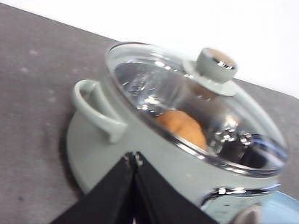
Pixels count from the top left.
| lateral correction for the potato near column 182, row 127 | Right. |
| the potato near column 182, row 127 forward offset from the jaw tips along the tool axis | 9 in. |
